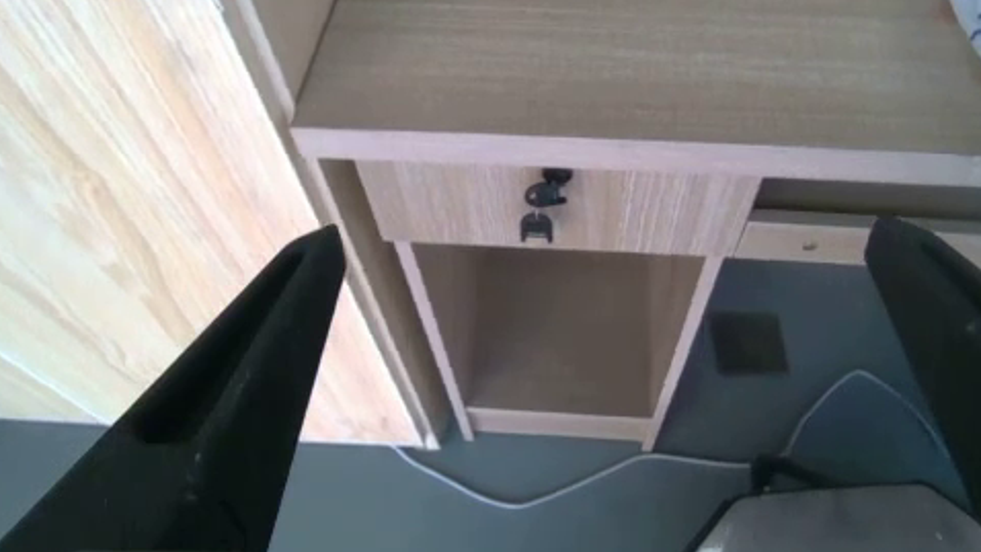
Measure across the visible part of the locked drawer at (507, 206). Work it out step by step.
Actual size ≈ 28.5 cm
Endpoints: (370, 200), (746, 217)
Size in the image = √((746 − 370)² + (217 − 200)²) = 376 px
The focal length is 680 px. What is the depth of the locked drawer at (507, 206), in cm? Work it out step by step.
Depth = focal length × actual size ÷ size in the image = 680 × 28.5 ÷ 376 = 51.5 cm
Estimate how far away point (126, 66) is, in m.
0.397
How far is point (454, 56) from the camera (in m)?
0.468
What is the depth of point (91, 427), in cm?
106.8
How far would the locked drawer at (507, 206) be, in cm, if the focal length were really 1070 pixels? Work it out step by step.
Depth = focal length × actual size ÷ size in the image = 1070 × 28.5 ÷ 376 = 81.1 cm
